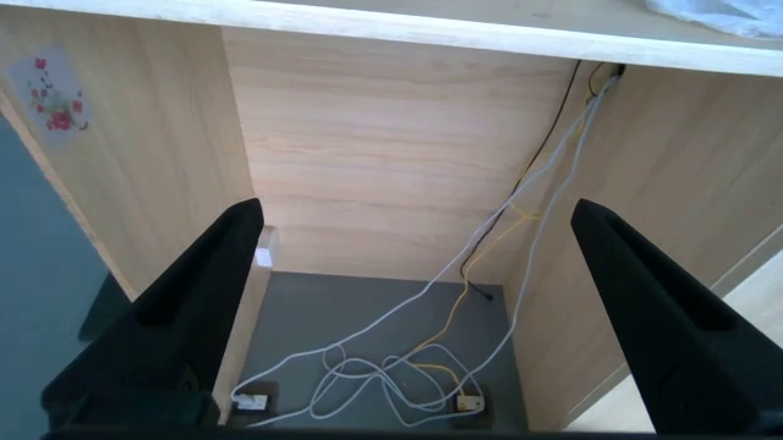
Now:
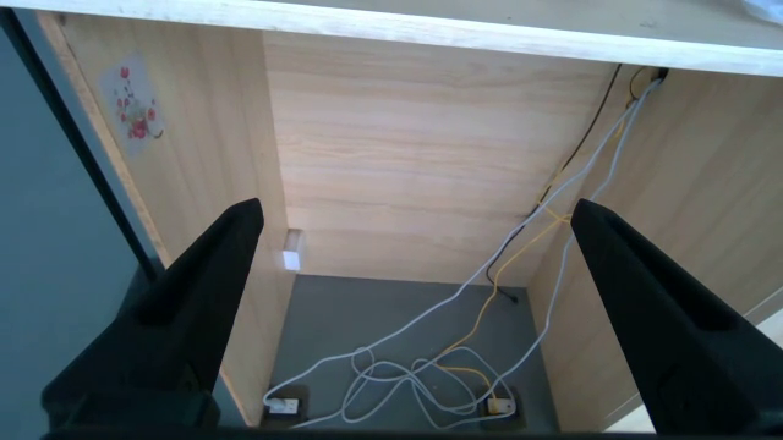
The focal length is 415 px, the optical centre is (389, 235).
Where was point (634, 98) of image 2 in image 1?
[593, 94]
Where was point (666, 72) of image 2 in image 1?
[623, 69]
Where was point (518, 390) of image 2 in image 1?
[488, 388]
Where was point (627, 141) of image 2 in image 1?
[588, 138]
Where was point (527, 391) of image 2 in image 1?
[496, 389]
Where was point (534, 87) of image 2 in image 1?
[496, 85]
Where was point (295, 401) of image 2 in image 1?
[264, 397]
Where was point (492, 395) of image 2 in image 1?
[460, 392]
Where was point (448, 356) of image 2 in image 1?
[419, 353]
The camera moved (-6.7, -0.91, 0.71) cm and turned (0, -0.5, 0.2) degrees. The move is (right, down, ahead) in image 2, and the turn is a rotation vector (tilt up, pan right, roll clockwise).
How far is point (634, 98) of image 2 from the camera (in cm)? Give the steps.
Same point in image 1: (593, 94)
Lens distortion: small
With the camera's turn undone = (593, 94) rotated by (0, 0.5, -0.2) degrees = (597, 93)
Disparity in x = 597 - 634 = -37 px
Pixels from centre = 597 - 389 = 208 px
Depth = (focal length * move right - pixels from centre * move ahead) / disparity = (415 * (-6.7) - 208 * 0.71) / (-37) = (-2780.5 - 147.68) / (-37) = -2928.18 / (-37) = 79.1 cm
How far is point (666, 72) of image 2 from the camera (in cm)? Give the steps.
Same point in image 1: (623, 69)
Lens distortion: small
With the camera's turn undone = (623, 69) rotated by (0, 0.5, -0.2) degrees = (627, 67)
Disparity in x = 627 - 666 = -39 px
Pixels from centre = 627 - 389 = 238 px
Depth = (focal length * move right - pixels from centre * move ahead) / disparity = (415 * (-6.7) - 238 * 0.71) / (-39) = (-2780.5 - 168.98) / (-39) = -2949.48 / (-39) = 75.6 cm
